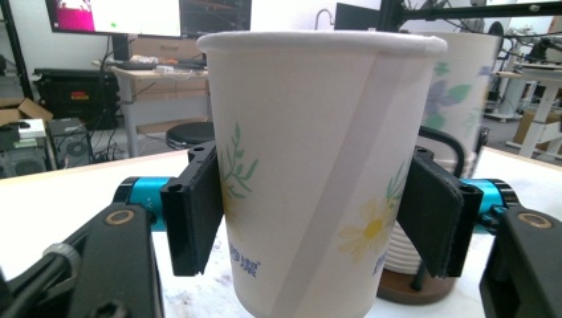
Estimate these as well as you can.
The distance between the camera and the flowered white paper cup at (318, 164) comes out to 0.07 m.
The point at (412, 129) has a depth from the camera of 0.07 m.
Along the camera's viewing axis, the point at (451, 191) is 0.07 m out.
The picture puts the point at (487, 217) at a depth of 0.07 m.
Going straight from the flowered white paper cup at (318, 164) to the point at (431, 251) covers 0.04 m.
In this photo, of the point at (195, 145) and the point at (556, 155), the one closer to the camera is the point at (195, 145).
In this image, the depth of the point at (431, 251) is roughly 0.08 m.
